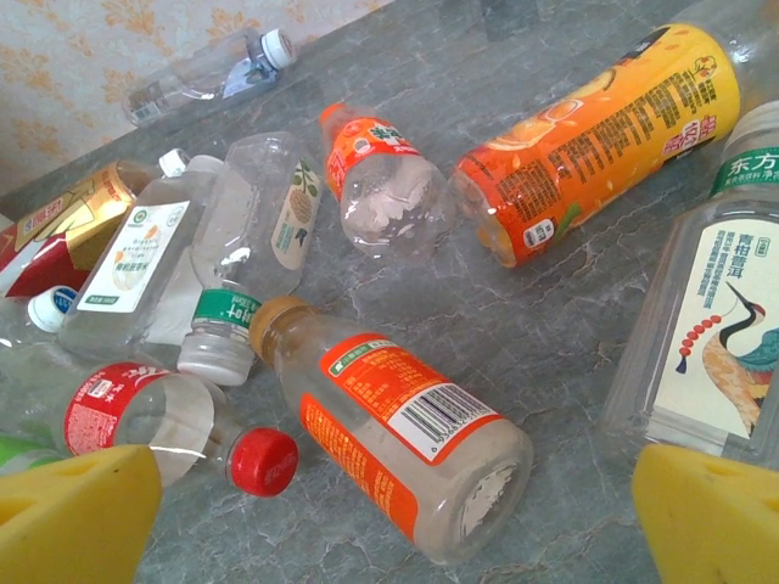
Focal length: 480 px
(1) Does nudging the red-capped bottle @ (158, 420) toward the left edge of the picture mean closing in on the orange-labelled bottle @ (402, 426) sideways?
Solution: no
(2) If the red-capped bottle @ (158, 420) tows the orange-labelled bottle @ (402, 426) behind it, which way is the pair heading in the image, left or right?
Solution: left
